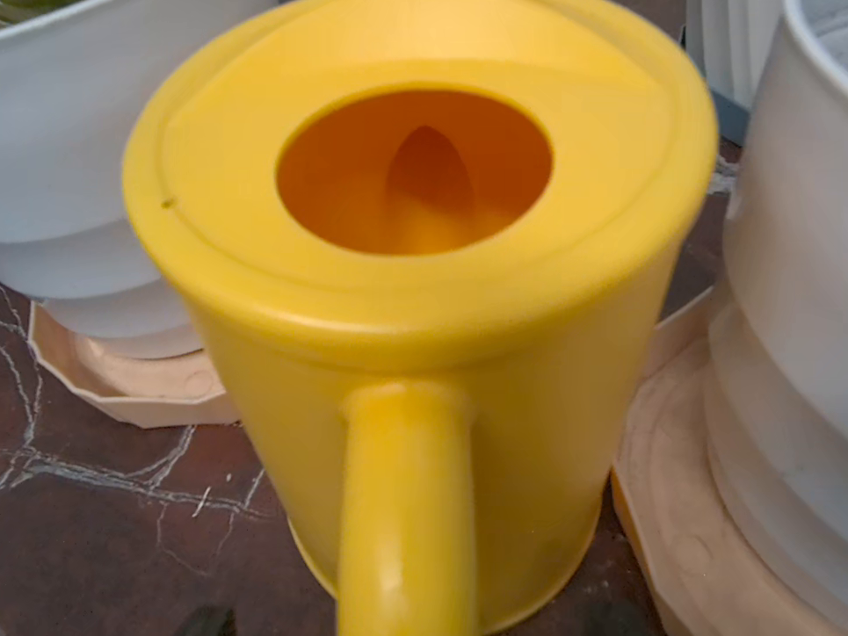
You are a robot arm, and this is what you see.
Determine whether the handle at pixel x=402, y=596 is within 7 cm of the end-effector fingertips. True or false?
True
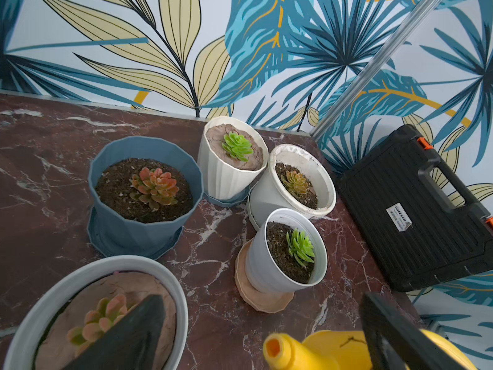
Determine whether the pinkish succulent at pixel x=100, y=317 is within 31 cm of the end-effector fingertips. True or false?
True
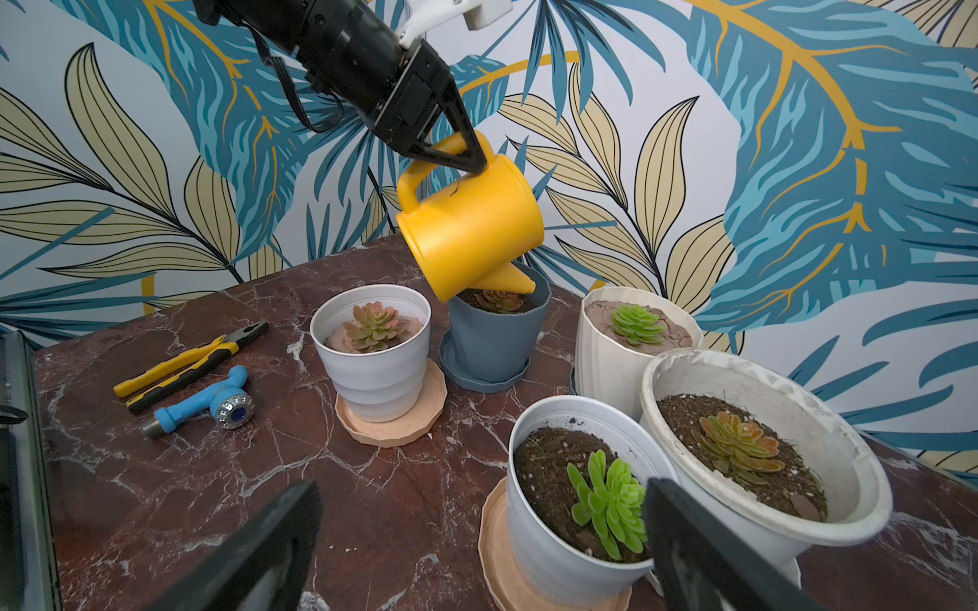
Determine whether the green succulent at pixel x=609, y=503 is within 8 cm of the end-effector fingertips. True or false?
False
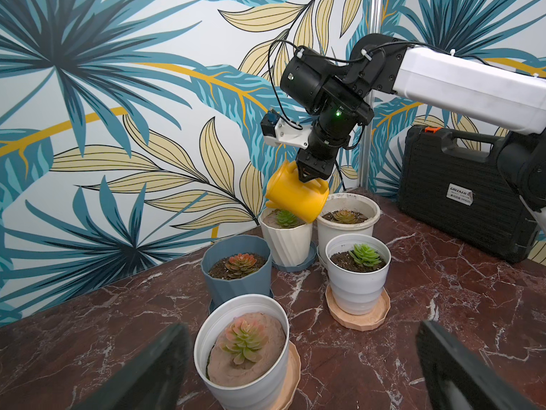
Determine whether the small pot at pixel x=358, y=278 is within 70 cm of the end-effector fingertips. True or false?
True
